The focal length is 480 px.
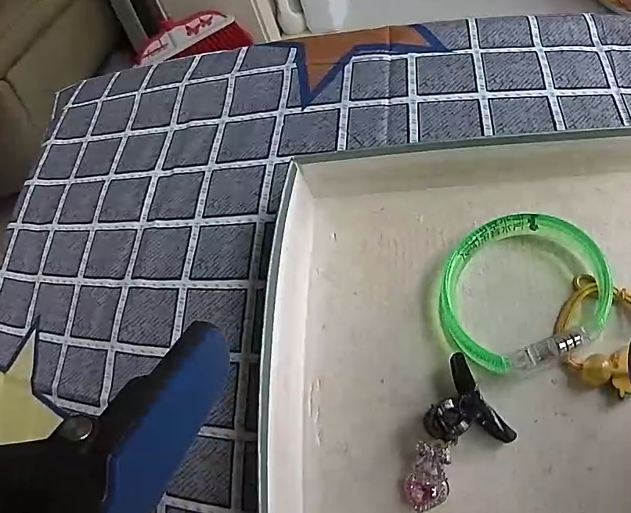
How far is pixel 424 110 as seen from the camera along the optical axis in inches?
10.71

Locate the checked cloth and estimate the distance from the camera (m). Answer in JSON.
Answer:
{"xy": [149, 200], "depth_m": 0.302}

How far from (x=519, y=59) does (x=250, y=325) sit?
0.227m

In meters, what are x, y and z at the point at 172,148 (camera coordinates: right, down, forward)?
(-0.100, -0.070, 0.318)

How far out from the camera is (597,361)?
0.172m

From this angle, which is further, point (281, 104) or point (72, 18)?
point (72, 18)

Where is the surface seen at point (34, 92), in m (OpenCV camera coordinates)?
(-0.637, -0.318, 0.891)

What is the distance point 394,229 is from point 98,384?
0.620ft

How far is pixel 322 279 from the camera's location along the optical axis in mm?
240

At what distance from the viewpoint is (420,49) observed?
29.3 centimetres

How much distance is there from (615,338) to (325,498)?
146 millimetres

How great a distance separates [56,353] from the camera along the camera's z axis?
0.270 metres

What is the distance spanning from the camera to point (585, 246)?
7.57 inches

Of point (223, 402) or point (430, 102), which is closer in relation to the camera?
point (223, 402)

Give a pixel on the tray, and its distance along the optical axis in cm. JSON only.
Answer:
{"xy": [286, 357], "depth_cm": 21.3}

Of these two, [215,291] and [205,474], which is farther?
[215,291]

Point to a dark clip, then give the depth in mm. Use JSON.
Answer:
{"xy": [474, 408], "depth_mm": 176}

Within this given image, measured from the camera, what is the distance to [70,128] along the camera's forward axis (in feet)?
1.193

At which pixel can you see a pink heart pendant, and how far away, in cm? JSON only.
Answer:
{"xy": [427, 478], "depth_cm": 18.0}

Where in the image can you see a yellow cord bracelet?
[596,371]

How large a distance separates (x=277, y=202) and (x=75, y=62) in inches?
40.64

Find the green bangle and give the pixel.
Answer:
(521,290)

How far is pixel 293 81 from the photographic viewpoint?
311 mm
